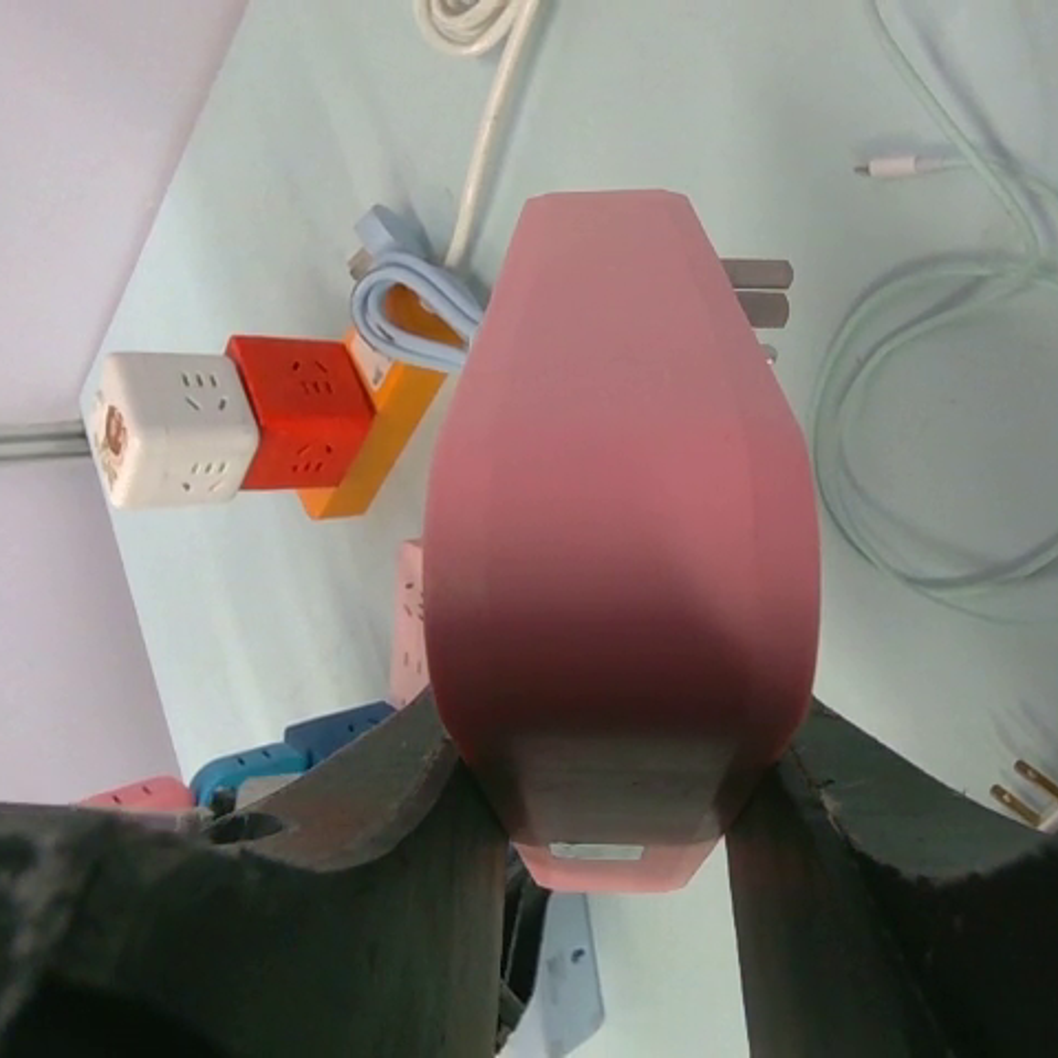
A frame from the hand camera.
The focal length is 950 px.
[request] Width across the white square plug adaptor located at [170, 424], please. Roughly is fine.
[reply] 3 inches
